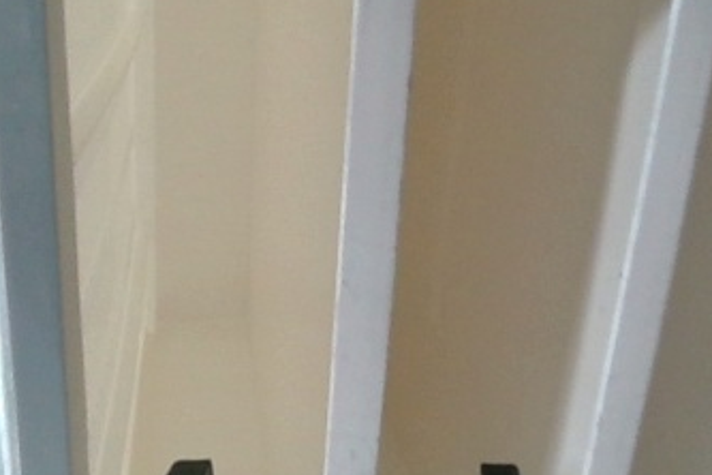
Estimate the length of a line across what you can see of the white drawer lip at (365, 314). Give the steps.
Real size: about 1.1 cm
Edges: (335, 313), (390, 316)
Size in pixels = sqrt((390 - 335)^2 + (316 - 313)^2) = 55 px
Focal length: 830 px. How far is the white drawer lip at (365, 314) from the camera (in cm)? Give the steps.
Distance = focal length * real size / size in pixels = 830 * 1.1 / 55 = 16.6 cm
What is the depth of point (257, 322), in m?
0.52
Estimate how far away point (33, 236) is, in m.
0.15
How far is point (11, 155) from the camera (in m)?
0.14
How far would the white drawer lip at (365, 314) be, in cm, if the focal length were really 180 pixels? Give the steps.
Distance = focal length * real size / size in pixels = 180 * 1.1 / 55 = 3.6 cm
